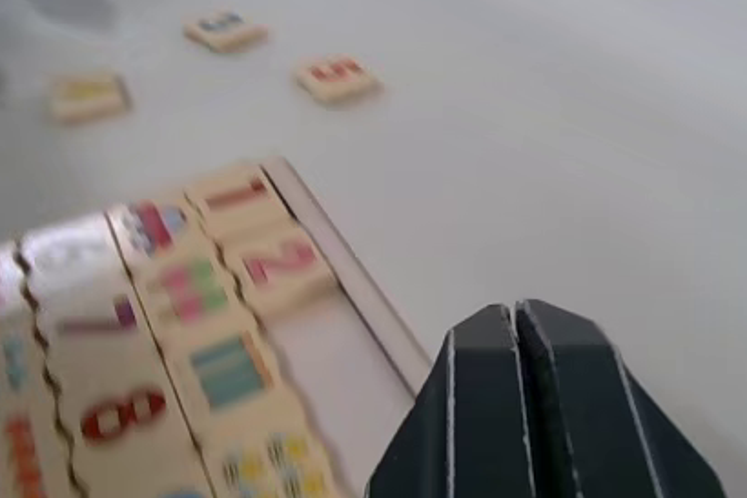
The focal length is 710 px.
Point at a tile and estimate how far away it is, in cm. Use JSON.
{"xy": [283, 272], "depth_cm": 22.2}
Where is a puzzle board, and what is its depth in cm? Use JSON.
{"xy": [157, 387], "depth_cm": 19.1}
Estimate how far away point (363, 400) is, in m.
0.191
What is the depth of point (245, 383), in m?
0.192
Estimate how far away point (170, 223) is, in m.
0.240
